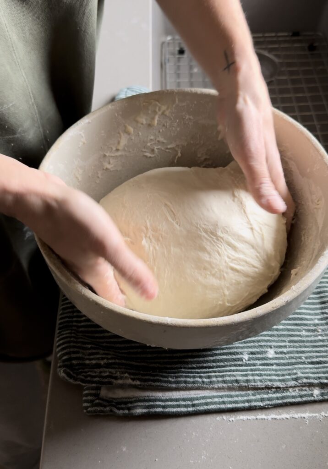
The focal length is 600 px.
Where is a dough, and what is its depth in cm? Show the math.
Location: (197, 240)
Edge pixels: (116, 188), (269, 284)
Size in the image = sqrt((269 - 116)**2 + (284 - 188)**2) = 181 px
Real size ~ 21.0 cm
Distance from the camera = focal length * real size / size in the image = 600 * 21.0 / 181 = 69.6 cm
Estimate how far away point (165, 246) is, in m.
0.688
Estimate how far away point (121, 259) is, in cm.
56.4
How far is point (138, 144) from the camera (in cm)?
74.9
